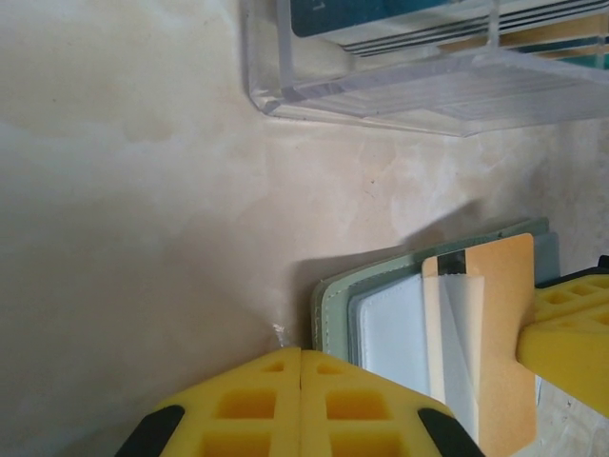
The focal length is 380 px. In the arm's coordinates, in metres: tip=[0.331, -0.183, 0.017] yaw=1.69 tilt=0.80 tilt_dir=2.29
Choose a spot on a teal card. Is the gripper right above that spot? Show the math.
Teal card: at (381, 15)
Going straight down, the gripper lands at: (290, 363)
Error right in the picture ≈ -0.002 m
Error up in the picture ≈ 0.076 m
Picture right, in the arm's axes = (cos(yaw), sin(yaw)) = (cos(1.69), sin(1.69)) = (-0.119, 0.993)
Picture up, in the arm's axes = (-sin(yaw), cos(yaw)) = (-0.993, -0.119)
Move = error right * picture right + error up * picture up = -0.002 * (-0.119, 0.993) + 0.076 * (-0.993, -0.119) = (-0.075, -0.011) m
New position = tip + move = (0.331, -0.183) + (-0.075, -0.011) = (0.256, -0.194) m
Length of the move = sqrt((-0.075)^2 + (-0.011)^2) = 0.076 m
Lined up (within 0.02 m)? 0.076 >= 0.02, so no
